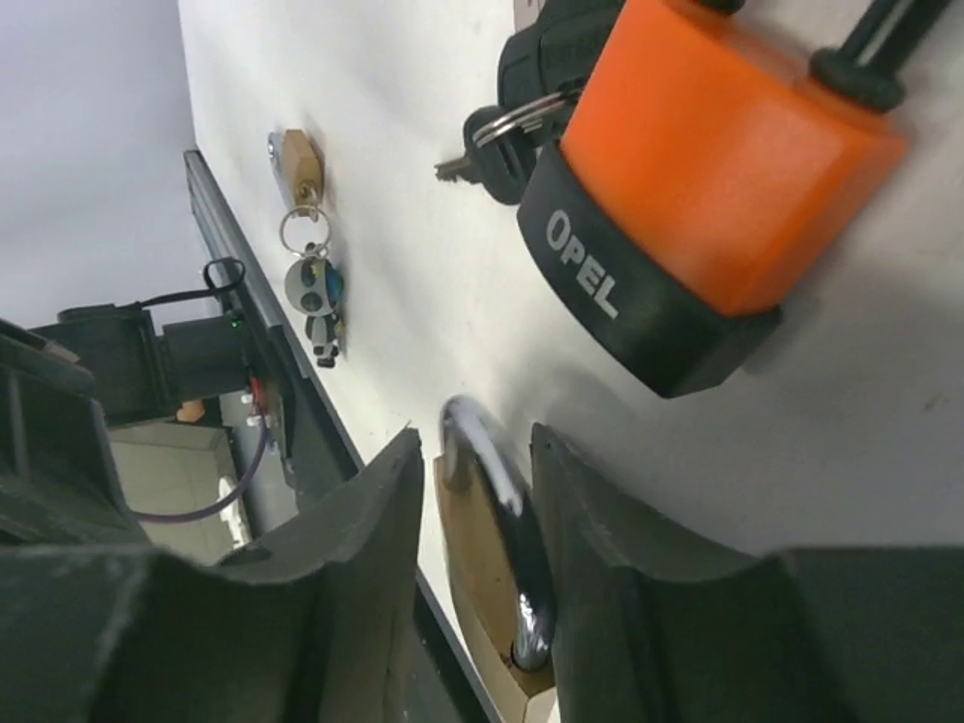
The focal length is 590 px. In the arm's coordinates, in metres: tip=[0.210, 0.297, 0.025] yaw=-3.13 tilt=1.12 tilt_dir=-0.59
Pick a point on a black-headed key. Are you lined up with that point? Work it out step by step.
Black-headed key: at (503, 164)
Where the gripper would land, going straight down: (528, 425)
Error right in the picture ≈ 0.003 m
Error up in the picture ≈ 0.065 m
Picture right, in the arm's axes = (cos(yaw), sin(yaw)) = (cos(-3.13), sin(-3.13)) = (-1.000, -0.012)
Picture up, in the arm's axes = (-sin(yaw), cos(yaw)) = (0.012, -1.000)
Move = error right × picture right + error up × picture up = 0.003 × (-1.000, -0.012) + 0.065 × (0.012, -1.000) = (-0.002, -0.065) m
Target = tip + move = (0.210, 0.297) + (-0.002, -0.065) = (0.208, 0.232) m
Length of the move = √((-0.002)² + (-0.065)²) = 0.065 m
Lined up (within 0.02 m)? 0.065 ≥ 0.02, so no
